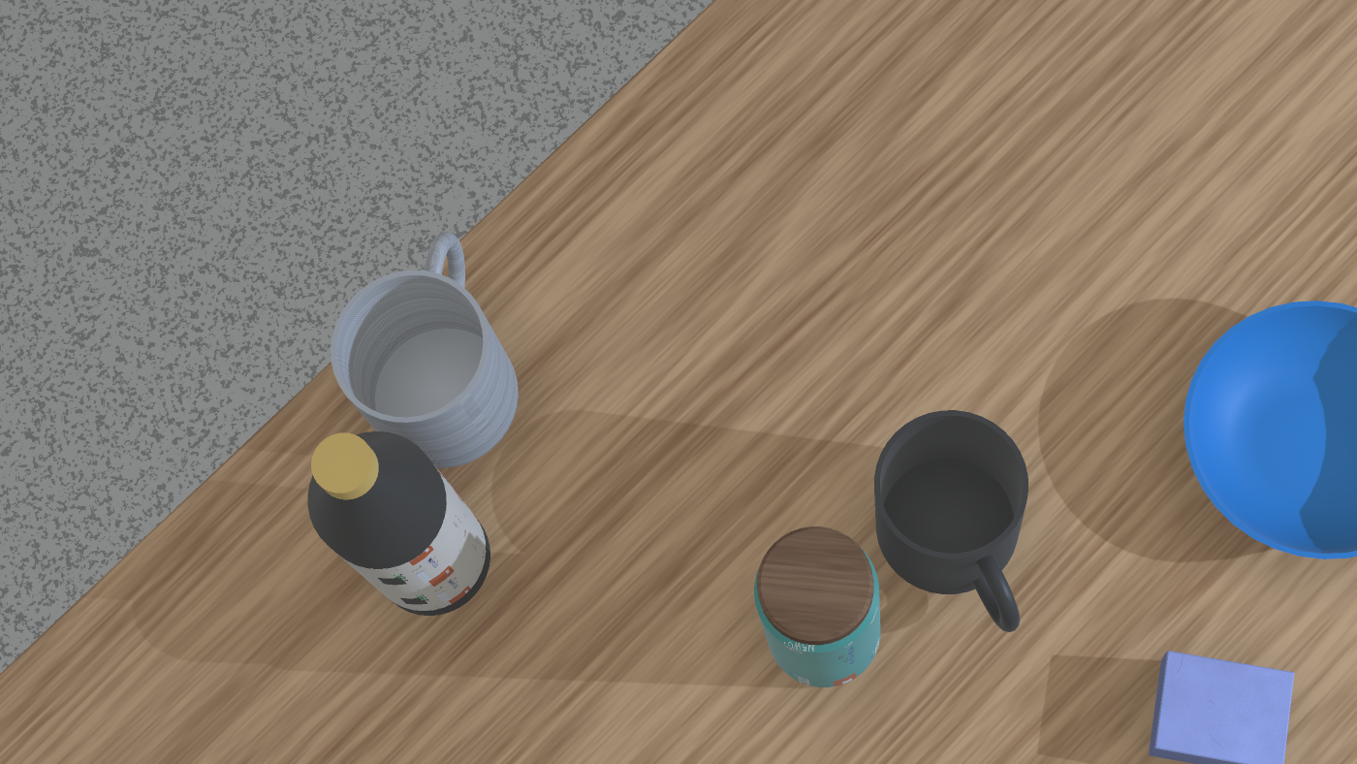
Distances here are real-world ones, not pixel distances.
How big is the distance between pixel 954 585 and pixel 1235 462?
17.4 centimetres

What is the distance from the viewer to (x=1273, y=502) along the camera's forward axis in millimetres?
1187

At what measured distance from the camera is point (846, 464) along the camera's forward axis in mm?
1222

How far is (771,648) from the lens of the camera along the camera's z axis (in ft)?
3.78

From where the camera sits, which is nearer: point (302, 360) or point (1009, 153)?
point (1009, 153)

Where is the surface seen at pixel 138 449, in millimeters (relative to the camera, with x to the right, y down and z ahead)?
(-507, 63, 2015)

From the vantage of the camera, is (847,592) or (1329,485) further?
(1329,485)

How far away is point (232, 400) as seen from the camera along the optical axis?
2020 mm

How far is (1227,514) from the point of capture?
115.2cm

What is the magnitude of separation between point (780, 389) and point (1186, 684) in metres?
0.28

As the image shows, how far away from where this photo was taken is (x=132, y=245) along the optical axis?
2077 mm

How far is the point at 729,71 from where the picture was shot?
1.30m

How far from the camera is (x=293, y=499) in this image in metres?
1.25

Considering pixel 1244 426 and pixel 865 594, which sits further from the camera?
pixel 1244 426

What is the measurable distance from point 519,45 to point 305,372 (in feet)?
1.26

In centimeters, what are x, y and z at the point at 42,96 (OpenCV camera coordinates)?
(-63.3, -28.4, 213.5)

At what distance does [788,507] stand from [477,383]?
0.19 metres
